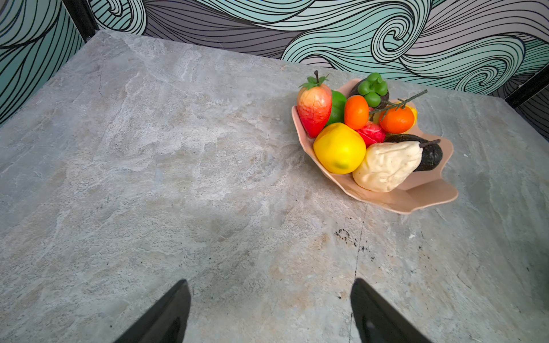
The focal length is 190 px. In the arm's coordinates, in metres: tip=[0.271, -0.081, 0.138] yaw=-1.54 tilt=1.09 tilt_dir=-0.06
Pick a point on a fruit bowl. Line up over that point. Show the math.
Fruit bowl: at (416, 196)
Spot straight below the gripper: (247, 307)
Offset right in the image ≈ 0.226 m
Offset up in the image ≈ 0.119 m
Image right, in the arm's axes = (cos(yaw), sin(yaw)) = (cos(-1.54), sin(-1.54)) = (0.031, -1.000)
Image up, in the arm's axes = (-sin(yaw), cos(yaw)) = (1.000, 0.031)
Move = offset right × image right + offset up × image up = 0.226 × (0.031, -1.000) + 0.119 × (1.000, 0.031) = (0.126, -0.222) m
Goal = tip + move = (0.271, -0.081) + (0.126, -0.222) = (0.397, -0.303) m
Length of the move = √(0.126² + (-0.222)²) = 0.255 m
Lined up to begin with (within 0.02 m)? 0.255 ≥ 0.02, so no
